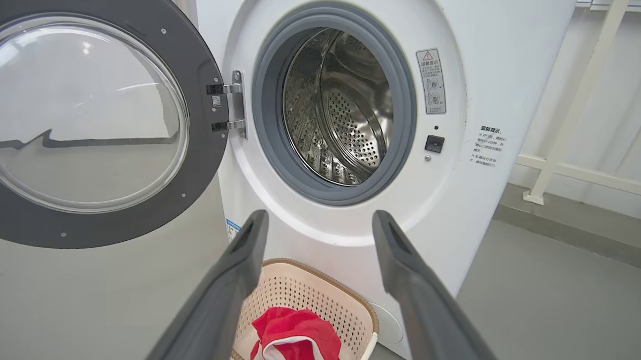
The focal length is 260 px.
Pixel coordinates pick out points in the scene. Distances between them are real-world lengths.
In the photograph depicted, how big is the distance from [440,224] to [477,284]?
1.761ft

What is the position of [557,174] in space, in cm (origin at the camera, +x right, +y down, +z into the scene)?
(102.8, -2.4, 115.3)

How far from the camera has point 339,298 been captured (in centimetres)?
54.4

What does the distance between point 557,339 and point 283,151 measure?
32.03 inches

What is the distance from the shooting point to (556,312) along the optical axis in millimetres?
698

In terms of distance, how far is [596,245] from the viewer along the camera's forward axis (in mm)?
936

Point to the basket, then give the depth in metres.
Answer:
(291, 288), 0.608 metres

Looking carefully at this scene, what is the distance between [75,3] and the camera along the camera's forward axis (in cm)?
35.3

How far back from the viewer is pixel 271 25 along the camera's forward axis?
47.1 cm

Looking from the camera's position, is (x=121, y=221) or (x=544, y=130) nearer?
(x=121, y=221)

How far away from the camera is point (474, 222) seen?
363 mm

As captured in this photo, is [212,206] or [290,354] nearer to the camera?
[290,354]

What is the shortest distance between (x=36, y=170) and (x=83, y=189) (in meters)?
0.067

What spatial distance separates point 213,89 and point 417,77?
37.9 centimetres

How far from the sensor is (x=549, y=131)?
1.119 metres

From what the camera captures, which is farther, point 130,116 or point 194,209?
point 194,209

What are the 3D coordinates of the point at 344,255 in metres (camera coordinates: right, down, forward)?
(0.046, 0.150, 0.519)

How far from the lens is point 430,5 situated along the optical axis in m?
0.325
